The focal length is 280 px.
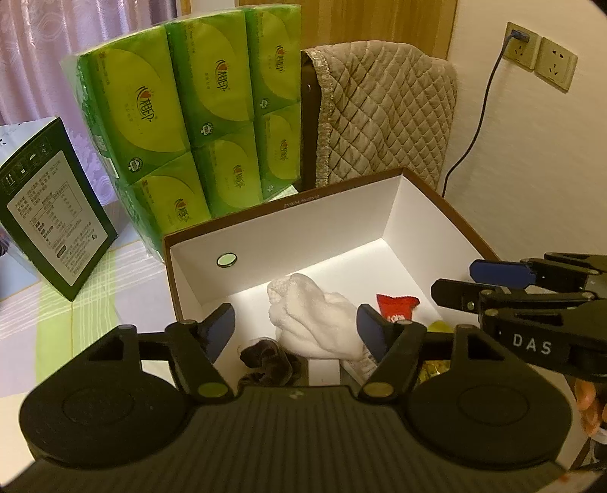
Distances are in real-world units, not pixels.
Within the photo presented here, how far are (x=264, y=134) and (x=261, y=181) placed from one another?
0.226 feet

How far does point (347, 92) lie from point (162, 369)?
47.0 centimetres

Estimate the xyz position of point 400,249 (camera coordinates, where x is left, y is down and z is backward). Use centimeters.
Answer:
(-12.7, 1.1, -33.2)

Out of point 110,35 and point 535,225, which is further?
point 110,35

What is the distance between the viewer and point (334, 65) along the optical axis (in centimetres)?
36.4

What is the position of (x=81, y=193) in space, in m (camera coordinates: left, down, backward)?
(0.266, -0.059, -0.273)

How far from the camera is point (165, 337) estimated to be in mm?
87

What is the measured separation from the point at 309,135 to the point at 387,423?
442 millimetres

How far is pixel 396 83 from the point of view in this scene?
44.5 centimetres

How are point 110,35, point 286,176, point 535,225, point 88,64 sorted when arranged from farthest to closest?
point 110,35, point 535,225, point 286,176, point 88,64

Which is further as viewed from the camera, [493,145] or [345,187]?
[493,145]

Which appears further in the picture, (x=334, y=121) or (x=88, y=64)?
(x=334, y=121)

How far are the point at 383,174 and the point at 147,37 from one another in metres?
0.253

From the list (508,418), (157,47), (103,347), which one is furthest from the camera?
(157,47)

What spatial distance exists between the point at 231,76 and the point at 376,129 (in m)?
0.315

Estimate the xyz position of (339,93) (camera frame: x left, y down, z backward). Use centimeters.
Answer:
(-6.8, -23.2, -40.1)

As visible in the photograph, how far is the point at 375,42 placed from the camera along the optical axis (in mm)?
390

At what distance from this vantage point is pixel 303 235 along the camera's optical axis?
282 mm

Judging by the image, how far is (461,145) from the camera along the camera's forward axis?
0.601 m

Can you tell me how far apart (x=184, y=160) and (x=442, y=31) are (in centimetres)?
62.2

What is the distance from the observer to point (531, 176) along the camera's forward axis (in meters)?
0.452

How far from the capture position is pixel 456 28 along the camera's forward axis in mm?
444

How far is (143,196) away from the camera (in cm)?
25.2
